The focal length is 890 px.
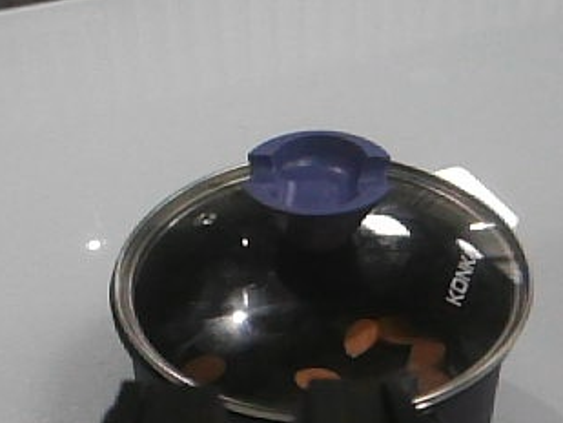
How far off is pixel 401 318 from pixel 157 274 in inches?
4.14

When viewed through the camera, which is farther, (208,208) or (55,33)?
(55,33)

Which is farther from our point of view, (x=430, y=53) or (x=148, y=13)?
(x=148, y=13)

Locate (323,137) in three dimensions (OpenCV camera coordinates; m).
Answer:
(0.017, -0.030, 0.370)

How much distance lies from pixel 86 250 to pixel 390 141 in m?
0.230

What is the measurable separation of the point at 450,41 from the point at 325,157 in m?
0.436

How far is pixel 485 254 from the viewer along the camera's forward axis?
1.238ft

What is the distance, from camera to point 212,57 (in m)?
0.751

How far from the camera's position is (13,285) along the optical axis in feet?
1.669

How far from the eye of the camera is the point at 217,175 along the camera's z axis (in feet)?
1.423

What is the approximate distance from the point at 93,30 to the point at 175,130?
0.203 m

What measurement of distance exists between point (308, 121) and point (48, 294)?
24.6 centimetres

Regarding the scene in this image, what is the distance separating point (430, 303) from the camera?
0.356m

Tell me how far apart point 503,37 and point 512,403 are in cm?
42.1

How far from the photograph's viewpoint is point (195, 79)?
72.1 centimetres

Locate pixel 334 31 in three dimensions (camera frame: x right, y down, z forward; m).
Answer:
(0.046, -0.156, 0.784)

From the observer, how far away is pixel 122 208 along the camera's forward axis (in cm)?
57.1

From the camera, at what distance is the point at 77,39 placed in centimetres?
78.9

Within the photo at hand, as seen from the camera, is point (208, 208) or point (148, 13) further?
point (148, 13)

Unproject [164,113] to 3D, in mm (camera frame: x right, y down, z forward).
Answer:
(-88, -74, 674)

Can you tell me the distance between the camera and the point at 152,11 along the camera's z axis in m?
0.833

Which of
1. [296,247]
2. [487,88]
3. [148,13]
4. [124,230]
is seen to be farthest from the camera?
[148,13]

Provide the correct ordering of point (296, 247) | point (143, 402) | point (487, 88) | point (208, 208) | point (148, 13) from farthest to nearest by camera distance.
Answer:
point (148, 13) > point (487, 88) > point (208, 208) > point (296, 247) > point (143, 402)
